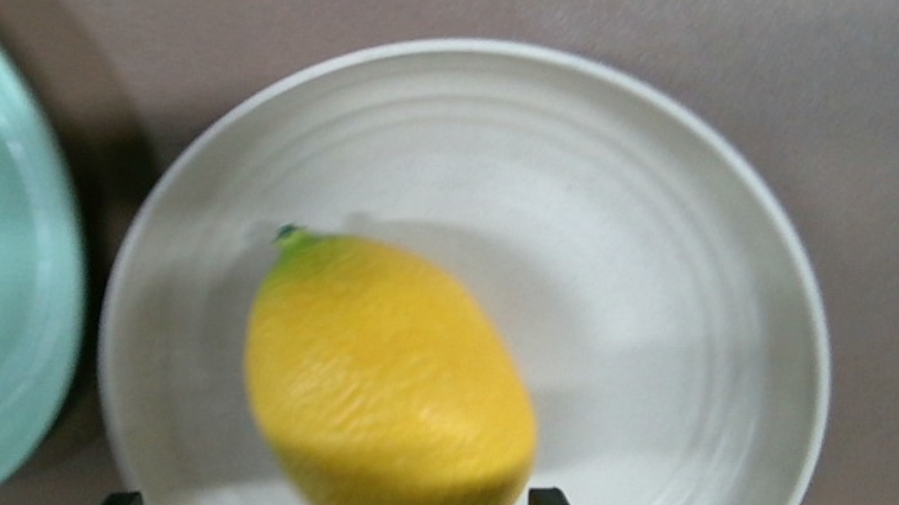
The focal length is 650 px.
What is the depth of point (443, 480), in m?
0.152
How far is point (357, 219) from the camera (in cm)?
19.0
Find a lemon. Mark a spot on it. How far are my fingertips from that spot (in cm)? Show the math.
Where the fingertips would meet: at (338, 499), depth ≈ 16.4 cm
Lemon: at (389, 391), depth ≈ 14.9 cm
Ahead = object depth − fingertip depth = 14.9 − 16.4 = -1.5 cm
Right of the fingertips ≈ 1.3 cm
Down from the fingertips ≈ -3.0 cm
Straight-line distance = √(ahead² + right² + down²) = √((-1.5)² + 1.3² + (-3.0)²) = 3.6 cm
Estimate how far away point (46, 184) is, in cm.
20.1
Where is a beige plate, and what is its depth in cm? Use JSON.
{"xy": [679, 278], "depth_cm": 18.0}
